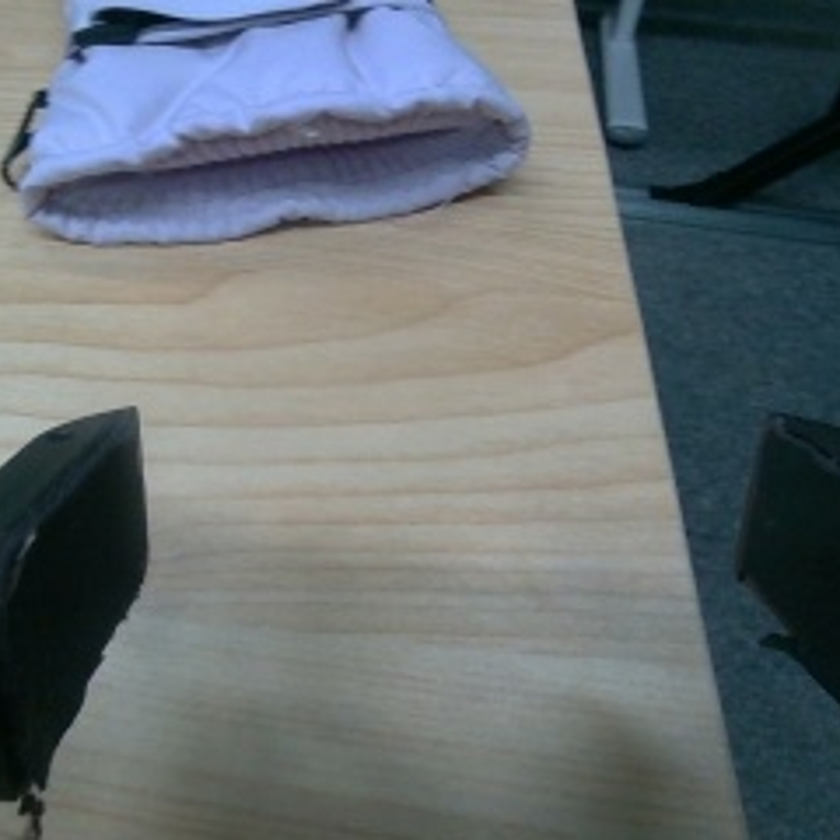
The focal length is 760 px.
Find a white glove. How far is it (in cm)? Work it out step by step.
Position in the image: (257, 113)
Endpoints: (43, 122), (523, 122)
Size in the image = 523 - 43 = 480 px
Actual size ≈ 11.2 cm
Distance from the camera = focal length * actual size / size in the image = 760 * 11.2 / 480 = 17.7 cm
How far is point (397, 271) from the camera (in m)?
0.180
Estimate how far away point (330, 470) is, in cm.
14.3
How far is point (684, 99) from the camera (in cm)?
147.0
